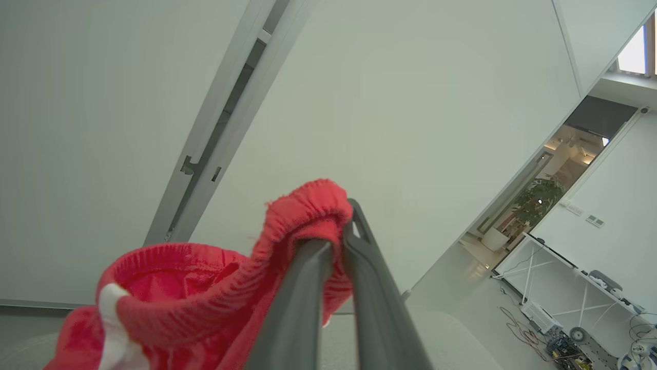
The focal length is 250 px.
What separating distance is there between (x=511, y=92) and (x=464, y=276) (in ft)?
8.121

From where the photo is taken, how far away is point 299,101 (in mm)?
497

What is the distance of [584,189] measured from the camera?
2.623 m

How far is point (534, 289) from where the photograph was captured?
8.894 feet

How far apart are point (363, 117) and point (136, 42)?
42.5cm

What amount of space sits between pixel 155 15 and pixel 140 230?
1.310 ft

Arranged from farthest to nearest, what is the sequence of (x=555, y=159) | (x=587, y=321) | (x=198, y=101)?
(x=555, y=159)
(x=587, y=321)
(x=198, y=101)

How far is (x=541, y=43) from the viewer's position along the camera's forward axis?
2.113ft

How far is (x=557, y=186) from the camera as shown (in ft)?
11.111

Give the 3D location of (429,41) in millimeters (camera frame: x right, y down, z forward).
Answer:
(214, -300, 521)

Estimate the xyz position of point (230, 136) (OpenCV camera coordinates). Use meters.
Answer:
(-0.190, -0.092, 0.487)

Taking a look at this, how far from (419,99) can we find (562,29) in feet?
1.599

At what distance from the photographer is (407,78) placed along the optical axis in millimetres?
554

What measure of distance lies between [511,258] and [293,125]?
358.5cm

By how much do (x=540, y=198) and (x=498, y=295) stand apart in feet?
5.745

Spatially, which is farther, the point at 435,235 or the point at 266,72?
the point at 435,235

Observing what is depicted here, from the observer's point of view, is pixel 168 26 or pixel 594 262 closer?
pixel 168 26

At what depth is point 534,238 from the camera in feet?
9.442

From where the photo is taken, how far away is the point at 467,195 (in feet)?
2.989

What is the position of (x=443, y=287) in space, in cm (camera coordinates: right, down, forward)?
(99.3, 88.3, 214.3)

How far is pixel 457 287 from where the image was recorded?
2.304 meters

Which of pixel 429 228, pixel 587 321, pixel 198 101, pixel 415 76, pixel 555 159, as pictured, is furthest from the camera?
pixel 555 159
